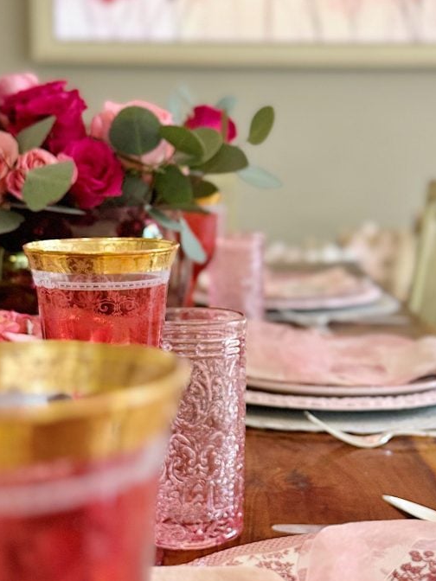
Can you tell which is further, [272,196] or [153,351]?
[272,196]

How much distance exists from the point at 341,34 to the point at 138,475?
2.95 m

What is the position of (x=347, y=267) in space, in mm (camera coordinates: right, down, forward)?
(283, -50, 2148)

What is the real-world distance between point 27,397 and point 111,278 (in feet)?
0.85

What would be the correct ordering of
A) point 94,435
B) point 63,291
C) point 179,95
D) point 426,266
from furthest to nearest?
point 426,266
point 179,95
point 63,291
point 94,435

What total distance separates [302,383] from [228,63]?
7.39 ft

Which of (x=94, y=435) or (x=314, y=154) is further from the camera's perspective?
(x=314, y=154)

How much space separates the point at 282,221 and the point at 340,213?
0.19 metres

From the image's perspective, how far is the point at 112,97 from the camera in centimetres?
309

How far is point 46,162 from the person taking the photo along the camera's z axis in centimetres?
87

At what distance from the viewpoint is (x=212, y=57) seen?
3.05 metres

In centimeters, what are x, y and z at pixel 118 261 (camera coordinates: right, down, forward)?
(-6, -2, 56)

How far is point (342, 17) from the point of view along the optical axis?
306 cm

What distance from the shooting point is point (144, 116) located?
0.95 metres

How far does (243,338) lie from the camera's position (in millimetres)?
620

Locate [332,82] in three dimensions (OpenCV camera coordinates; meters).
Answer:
(0.36, -0.66, 3.11)

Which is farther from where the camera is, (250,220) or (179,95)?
(250,220)

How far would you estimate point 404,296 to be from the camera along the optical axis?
2866 millimetres

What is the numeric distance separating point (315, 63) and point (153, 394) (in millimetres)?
2914

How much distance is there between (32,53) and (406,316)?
6.23 ft

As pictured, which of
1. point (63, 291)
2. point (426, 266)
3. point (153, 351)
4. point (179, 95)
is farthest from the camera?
point (426, 266)

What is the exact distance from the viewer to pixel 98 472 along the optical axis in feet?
0.82

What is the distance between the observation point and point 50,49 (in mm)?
3033
